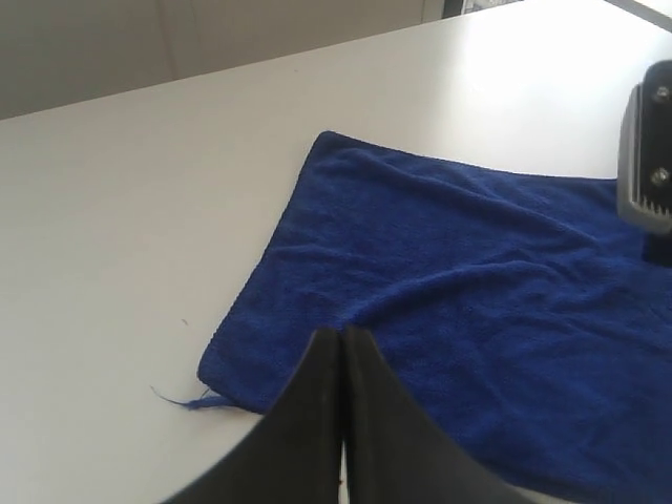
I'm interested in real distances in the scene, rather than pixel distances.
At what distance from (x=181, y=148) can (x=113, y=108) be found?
126 millimetres

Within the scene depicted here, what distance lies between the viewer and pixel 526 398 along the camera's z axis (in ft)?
1.011

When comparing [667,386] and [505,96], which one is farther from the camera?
[505,96]

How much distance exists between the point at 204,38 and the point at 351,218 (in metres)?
0.509

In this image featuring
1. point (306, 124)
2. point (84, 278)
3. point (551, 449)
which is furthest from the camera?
point (306, 124)

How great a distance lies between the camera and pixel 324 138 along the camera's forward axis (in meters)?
0.534

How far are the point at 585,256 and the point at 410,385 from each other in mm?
179

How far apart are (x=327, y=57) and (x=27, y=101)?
0.413 m

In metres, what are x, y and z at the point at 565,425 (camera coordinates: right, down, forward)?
(0.131, 0.112, 0.296)

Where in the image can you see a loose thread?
[177,399]

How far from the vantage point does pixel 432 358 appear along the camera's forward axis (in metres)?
0.335

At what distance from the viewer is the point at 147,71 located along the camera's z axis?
2.576 feet

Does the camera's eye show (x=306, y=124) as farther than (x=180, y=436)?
Yes

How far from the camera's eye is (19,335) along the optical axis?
0.368 m

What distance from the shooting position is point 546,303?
36.4 centimetres

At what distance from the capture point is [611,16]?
31.71 inches

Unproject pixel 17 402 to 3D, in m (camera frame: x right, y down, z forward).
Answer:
(-0.200, 0.110, 0.329)

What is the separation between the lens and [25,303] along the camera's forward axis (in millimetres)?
388
